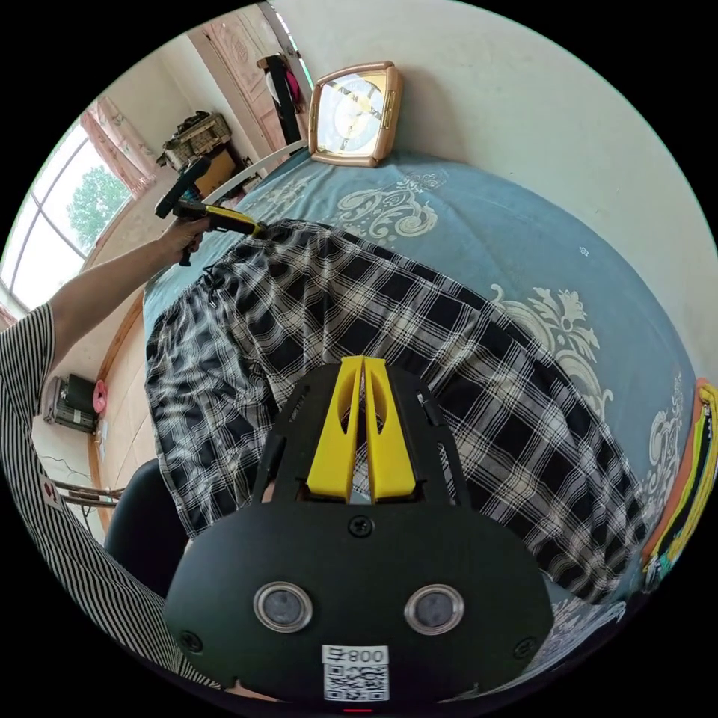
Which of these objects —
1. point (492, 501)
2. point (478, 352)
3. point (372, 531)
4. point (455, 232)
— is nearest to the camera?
point (372, 531)

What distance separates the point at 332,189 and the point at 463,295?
47.2 centimetres

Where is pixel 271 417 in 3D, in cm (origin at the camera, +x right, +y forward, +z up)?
(-11.5, 24.8, -6.5)

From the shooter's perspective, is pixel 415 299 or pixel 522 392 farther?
pixel 415 299

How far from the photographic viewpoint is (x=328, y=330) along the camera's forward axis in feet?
0.891

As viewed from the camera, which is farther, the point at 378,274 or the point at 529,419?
the point at 378,274

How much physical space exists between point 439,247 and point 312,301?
0.217 metres

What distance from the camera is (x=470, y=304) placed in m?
0.242

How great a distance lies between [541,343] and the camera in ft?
0.676

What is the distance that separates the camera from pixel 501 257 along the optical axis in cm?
25.8

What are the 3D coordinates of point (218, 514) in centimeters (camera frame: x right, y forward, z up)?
(-20.2, 21.0, -20.8)

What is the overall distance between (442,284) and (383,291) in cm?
8.3

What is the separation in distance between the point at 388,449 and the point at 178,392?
16.42 inches

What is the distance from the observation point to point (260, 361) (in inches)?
10.92

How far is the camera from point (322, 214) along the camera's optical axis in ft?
1.317

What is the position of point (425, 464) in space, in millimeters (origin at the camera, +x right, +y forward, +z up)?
(21, 65, -33)

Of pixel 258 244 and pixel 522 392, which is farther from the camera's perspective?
pixel 258 244

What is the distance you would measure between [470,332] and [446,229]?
20.6 centimetres

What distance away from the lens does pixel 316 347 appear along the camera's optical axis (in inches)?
10.62

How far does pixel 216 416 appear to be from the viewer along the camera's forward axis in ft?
0.869

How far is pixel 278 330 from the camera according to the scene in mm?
293

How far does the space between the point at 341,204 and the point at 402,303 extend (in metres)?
0.332

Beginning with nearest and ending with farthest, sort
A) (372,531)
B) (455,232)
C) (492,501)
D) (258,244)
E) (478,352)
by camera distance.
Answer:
(372,531) → (492,501) → (478,352) → (455,232) → (258,244)
